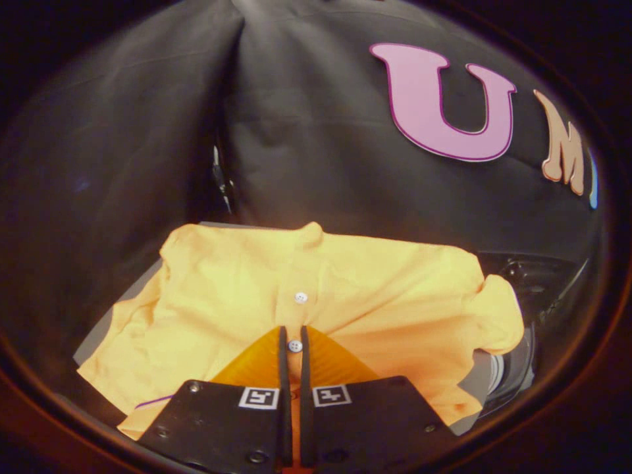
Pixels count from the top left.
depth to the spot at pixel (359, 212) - 19.3 in
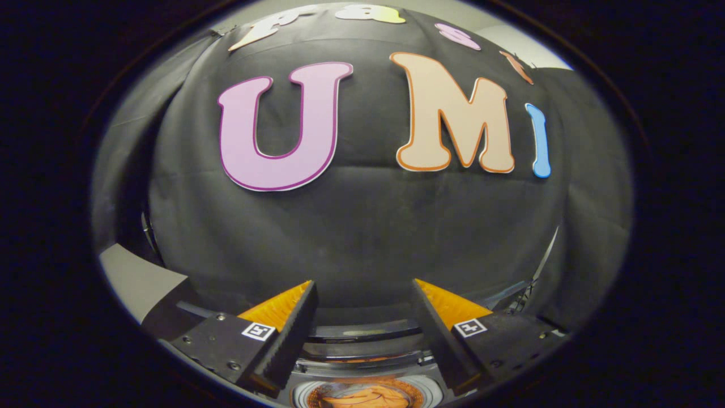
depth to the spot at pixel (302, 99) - 9.8 in
